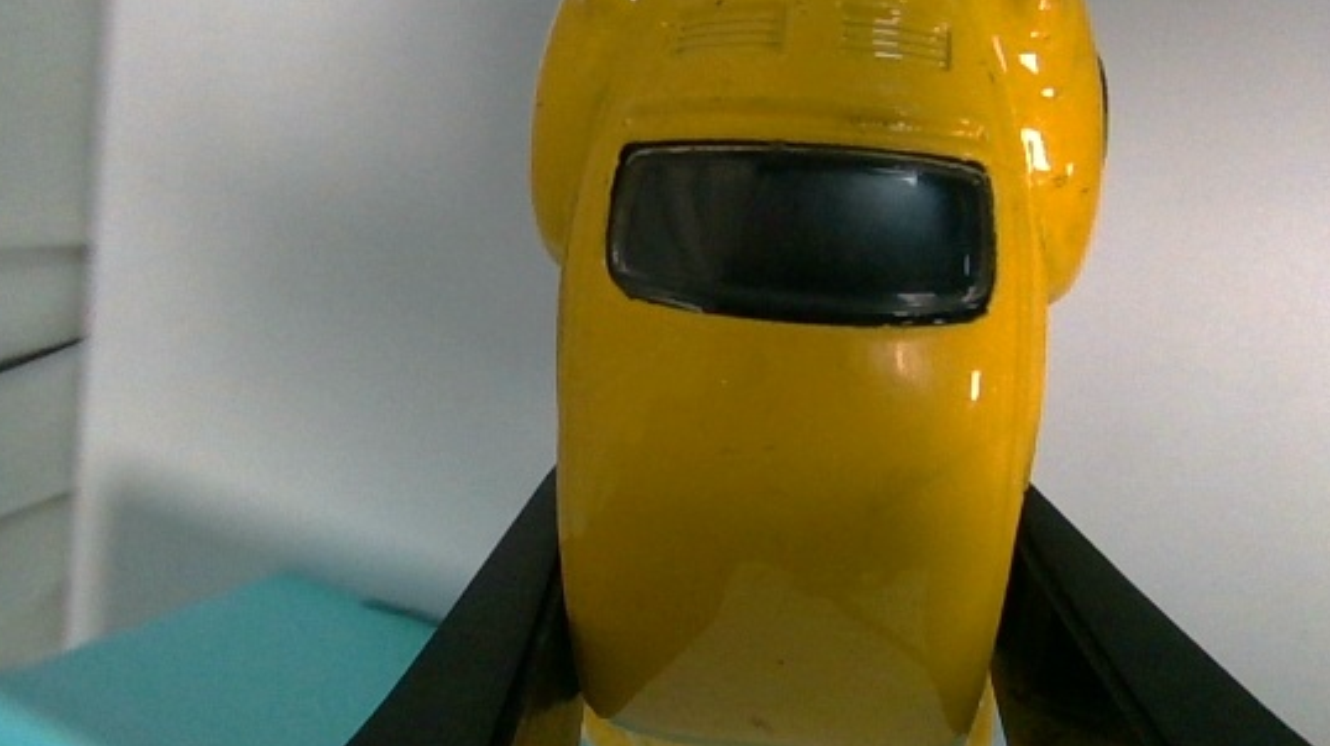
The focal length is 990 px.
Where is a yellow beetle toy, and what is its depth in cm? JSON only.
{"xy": [799, 379], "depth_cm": 6.8}
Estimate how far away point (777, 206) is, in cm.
6.8
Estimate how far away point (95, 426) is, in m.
0.337
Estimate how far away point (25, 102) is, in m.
0.319
